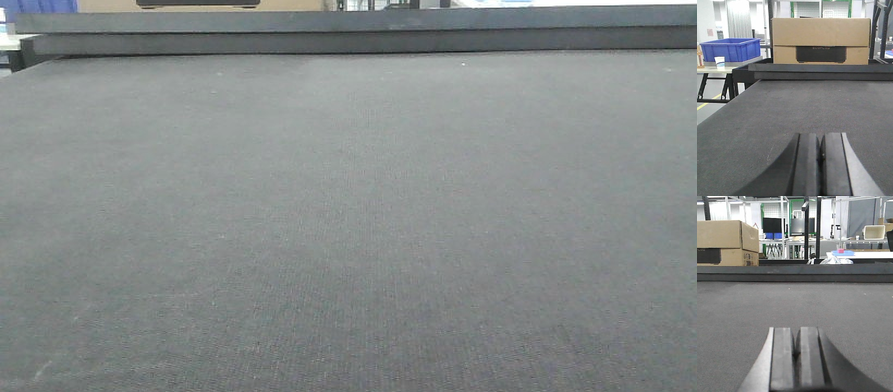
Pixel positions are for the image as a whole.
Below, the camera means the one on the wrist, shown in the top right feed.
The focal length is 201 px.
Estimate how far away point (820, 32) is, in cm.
91.8
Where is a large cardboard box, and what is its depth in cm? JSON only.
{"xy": [821, 41], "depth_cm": 92.7}
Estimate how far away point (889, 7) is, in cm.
147.1
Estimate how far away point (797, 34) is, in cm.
92.3
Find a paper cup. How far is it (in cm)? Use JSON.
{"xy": [719, 61], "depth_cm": 140.2}
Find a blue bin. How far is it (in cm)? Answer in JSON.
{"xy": [730, 49], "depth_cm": 146.0}
